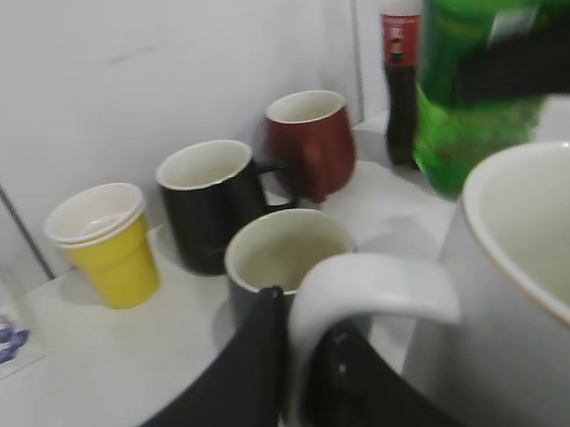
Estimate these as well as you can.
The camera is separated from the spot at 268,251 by 12.3 inches.
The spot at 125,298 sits 14.7 inches from the camera.
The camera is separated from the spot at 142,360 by 13.1 inches.
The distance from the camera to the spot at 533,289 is 3.1 inches.
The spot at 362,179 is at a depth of 18.9 inches.
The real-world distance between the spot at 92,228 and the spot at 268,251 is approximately 6.2 inches.
